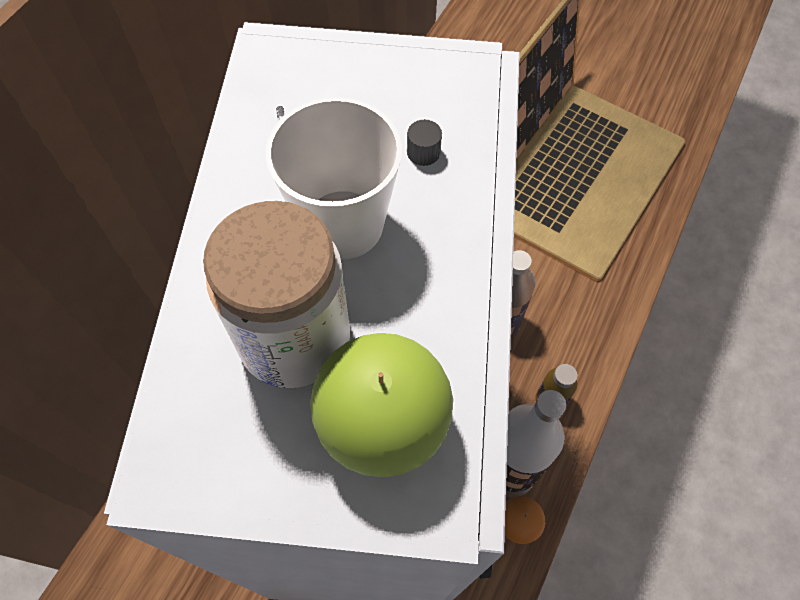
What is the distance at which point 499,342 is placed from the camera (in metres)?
0.455

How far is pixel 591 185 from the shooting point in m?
1.217

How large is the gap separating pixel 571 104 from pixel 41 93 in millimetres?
871

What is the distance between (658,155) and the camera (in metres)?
1.247

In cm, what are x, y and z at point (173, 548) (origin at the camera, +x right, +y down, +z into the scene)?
(-15.3, 16.8, 48.0)

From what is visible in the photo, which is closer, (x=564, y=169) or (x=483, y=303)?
(x=483, y=303)

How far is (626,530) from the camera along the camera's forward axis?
1.770 meters

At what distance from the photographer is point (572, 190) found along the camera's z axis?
121.0cm

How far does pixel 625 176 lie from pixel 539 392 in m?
0.443

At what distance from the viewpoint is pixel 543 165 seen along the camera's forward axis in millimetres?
1233

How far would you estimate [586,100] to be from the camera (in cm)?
130.2

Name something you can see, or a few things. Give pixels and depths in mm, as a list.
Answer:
- laptop [579,156]: 1243 mm
- jar [278,290]: 349 mm

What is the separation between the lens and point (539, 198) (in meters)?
1.202

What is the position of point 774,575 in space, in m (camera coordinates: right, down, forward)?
(0.912, 0.671, 1.726)

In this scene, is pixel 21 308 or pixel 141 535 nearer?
pixel 141 535

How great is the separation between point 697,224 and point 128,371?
5.537ft

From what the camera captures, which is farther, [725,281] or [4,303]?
[725,281]

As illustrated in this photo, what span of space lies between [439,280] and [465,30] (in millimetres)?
1061
